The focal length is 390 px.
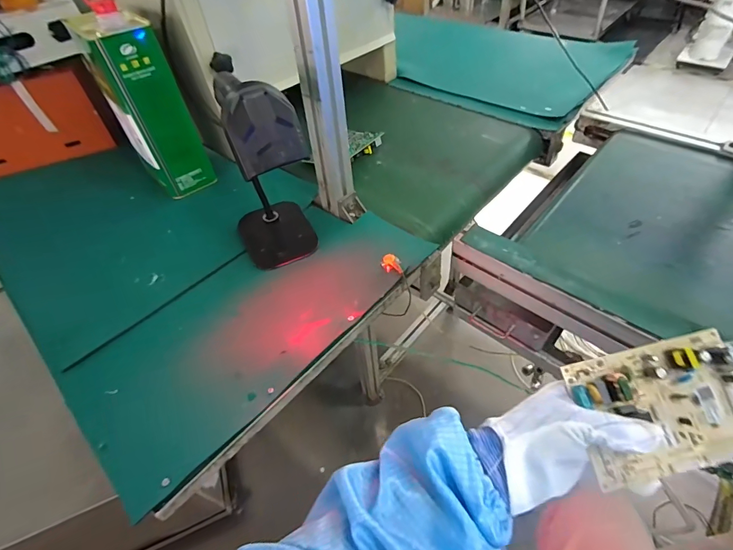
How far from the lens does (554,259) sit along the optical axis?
1.620 ft

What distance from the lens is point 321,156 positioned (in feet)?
1.858

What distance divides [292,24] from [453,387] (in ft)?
3.305

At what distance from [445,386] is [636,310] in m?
0.787

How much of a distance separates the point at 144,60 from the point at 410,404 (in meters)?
1.052

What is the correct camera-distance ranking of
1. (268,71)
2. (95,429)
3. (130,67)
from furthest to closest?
(268,71) → (130,67) → (95,429)

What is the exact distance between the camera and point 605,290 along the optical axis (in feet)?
1.508

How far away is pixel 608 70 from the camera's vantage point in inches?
33.47

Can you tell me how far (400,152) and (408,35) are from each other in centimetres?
41.3

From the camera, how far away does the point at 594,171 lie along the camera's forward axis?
0.624 m

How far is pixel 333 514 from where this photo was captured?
31.6 cm

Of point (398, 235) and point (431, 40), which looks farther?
point (431, 40)

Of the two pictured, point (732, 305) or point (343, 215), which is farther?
point (343, 215)

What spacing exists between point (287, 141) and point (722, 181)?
0.652 m

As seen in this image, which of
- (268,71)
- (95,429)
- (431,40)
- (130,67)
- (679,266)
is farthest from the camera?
(431,40)

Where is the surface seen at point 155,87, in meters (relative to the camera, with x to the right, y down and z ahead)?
(-0.322, -0.288, 0.599)

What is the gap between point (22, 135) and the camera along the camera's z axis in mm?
773

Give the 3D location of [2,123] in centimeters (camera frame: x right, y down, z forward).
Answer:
(-68.9, -28.9, 75.3)

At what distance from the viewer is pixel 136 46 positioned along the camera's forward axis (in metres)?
0.553

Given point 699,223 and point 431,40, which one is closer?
point 699,223

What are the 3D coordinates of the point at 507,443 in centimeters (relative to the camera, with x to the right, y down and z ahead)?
(10.8, 12.8, 29.8)

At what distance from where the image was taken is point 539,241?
0.516 metres

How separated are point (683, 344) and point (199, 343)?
21.15 inches
